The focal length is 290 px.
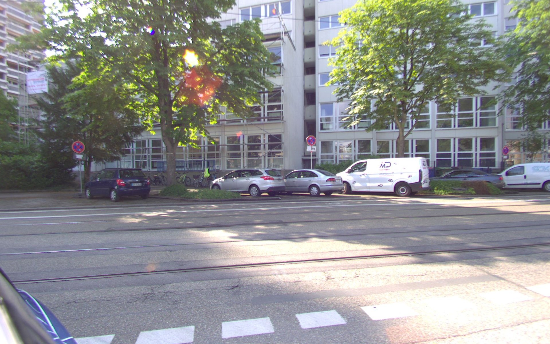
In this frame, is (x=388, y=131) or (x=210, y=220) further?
(x=388, y=131)

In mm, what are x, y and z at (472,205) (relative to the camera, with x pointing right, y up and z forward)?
(6609, -1093, 9361)

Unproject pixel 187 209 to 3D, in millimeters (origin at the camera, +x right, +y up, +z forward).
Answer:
(-3248, -1461, 11096)

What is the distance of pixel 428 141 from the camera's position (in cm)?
3037

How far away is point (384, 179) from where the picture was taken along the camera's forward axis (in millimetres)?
14660

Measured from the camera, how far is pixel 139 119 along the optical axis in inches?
680

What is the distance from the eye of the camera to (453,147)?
88.6 feet

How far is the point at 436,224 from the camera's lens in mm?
6511

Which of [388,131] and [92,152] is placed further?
[388,131]

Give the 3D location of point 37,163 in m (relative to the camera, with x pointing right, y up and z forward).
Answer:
(-15.26, 0.50, 18.72)

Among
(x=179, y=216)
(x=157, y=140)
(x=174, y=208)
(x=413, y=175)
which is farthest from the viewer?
(x=157, y=140)

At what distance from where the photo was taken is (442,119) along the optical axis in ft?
90.2

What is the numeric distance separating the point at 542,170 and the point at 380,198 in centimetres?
1162

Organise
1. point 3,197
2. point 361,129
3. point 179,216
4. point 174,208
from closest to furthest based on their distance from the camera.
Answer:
point 179,216 < point 174,208 < point 3,197 < point 361,129

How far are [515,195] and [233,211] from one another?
11815 millimetres

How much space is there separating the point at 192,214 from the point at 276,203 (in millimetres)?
3735

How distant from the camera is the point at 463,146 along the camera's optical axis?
1054 inches

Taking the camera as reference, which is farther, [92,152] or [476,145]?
[476,145]

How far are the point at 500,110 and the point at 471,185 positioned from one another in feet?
53.1

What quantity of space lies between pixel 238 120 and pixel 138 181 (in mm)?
12681

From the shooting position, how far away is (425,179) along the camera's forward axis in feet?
44.2

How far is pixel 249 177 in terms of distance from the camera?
14.4 m

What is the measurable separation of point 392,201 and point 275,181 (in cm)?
507
